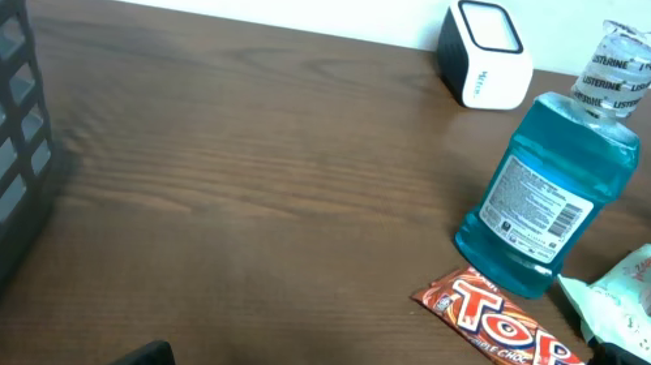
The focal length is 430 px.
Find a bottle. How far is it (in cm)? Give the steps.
Location: (572, 158)
Edge pixels: (521, 123), (623, 187)
Size in pixels = √((623 - 521)² + (187 - 123)²) = 120 px
Physical size ≈ 6.7 cm
Depth = focal length × physical size / size in pixels = 430 × 6.7 / 120 = 24.0 cm
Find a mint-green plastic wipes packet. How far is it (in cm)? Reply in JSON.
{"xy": [646, 312], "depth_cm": 28.9}
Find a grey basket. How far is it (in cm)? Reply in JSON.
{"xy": [5, 150], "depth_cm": 20.2}
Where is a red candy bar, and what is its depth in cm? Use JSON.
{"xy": [461, 299], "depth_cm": 27.3}
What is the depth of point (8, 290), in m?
0.228
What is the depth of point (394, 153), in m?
0.402
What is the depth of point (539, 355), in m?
0.251
